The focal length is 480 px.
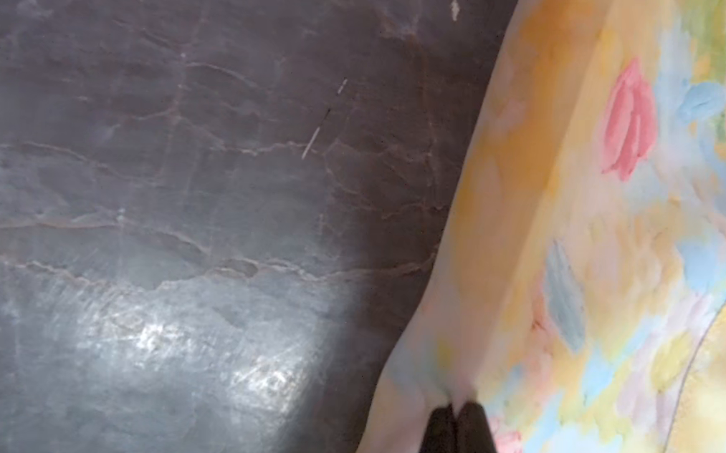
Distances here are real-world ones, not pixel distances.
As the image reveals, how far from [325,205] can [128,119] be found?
0.056 meters

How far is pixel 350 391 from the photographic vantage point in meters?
0.166

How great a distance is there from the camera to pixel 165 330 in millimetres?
156

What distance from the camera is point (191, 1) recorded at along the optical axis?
0.135m

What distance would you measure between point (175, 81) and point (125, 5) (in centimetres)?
2.1

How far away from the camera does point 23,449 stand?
0.161 metres

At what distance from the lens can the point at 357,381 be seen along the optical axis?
6.52 inches

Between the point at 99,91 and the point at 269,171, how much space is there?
46 millimetres

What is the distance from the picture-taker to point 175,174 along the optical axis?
0.146 m

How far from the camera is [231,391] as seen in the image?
16.2 cm

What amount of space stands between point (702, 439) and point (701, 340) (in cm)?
3.4

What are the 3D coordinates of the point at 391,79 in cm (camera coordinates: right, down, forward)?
(0.9, -4.2, 14.3)

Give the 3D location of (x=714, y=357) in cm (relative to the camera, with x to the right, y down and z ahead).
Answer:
(11.9, 4.2, 15.1)

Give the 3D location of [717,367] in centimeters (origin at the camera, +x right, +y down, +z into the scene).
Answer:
(12.0, 4.6, 15.2)

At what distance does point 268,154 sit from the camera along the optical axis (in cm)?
14.6

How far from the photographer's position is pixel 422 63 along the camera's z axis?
5.63 inches

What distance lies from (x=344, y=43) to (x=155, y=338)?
95mm

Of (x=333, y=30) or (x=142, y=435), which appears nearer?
(x=333, y=30)

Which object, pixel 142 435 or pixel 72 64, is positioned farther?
pixel 142 435

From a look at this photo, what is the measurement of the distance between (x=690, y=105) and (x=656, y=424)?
0.100 meters
